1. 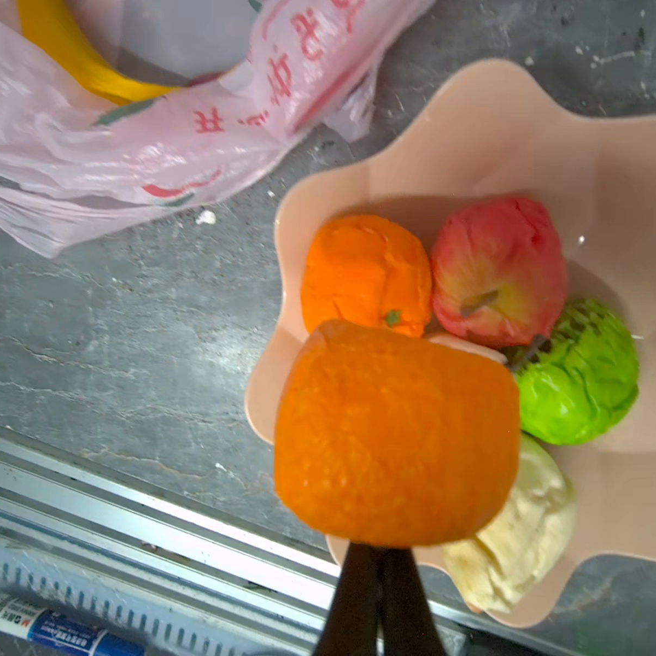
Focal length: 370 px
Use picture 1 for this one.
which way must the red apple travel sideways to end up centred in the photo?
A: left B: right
A: left
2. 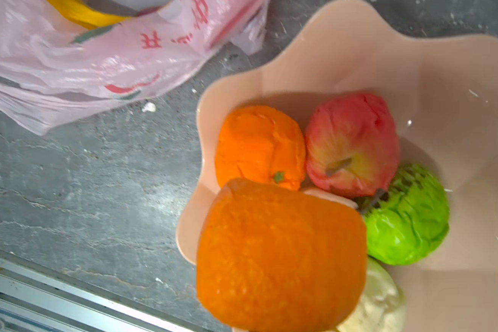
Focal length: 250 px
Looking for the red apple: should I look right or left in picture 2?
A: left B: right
B: right
